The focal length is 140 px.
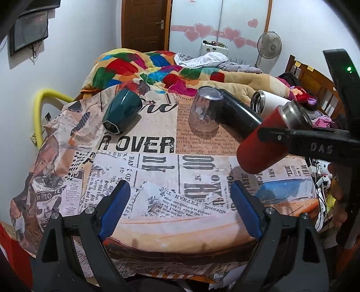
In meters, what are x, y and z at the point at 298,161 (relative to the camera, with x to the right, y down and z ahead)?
(0.314, 0.043, 0.265)

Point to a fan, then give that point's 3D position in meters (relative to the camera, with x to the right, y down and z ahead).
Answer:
(269, 45), at (1.122, -1.259, 1.126)

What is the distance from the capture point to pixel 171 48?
5.606 feet

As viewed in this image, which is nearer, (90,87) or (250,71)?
(90,87)

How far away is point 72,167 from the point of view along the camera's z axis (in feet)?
1.005

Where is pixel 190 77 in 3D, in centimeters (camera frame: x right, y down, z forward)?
(5.5, -37.8, 71.6)

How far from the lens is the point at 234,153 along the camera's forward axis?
269 millimetres

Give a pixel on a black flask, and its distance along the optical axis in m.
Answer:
(238, 115), 0.278 m

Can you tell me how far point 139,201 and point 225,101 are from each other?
0.902 ft

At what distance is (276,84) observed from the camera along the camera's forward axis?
581 millimetres

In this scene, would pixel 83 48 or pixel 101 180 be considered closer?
pixel 101 180

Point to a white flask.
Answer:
(268, 101)

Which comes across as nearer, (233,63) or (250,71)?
(250,71)

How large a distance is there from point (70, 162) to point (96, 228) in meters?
0.378

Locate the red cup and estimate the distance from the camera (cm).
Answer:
(263,143), 15.3 cm

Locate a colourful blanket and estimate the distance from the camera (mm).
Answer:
(157, 67), 809 mm

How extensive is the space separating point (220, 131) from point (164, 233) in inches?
9.44

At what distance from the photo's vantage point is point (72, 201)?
209 millimetres

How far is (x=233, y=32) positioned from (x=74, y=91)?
231.4cm

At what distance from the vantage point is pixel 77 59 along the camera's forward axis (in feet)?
3.407

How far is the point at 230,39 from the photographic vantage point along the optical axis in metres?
1.546

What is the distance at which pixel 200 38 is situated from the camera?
5.219 feet

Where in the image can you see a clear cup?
(204, 110)
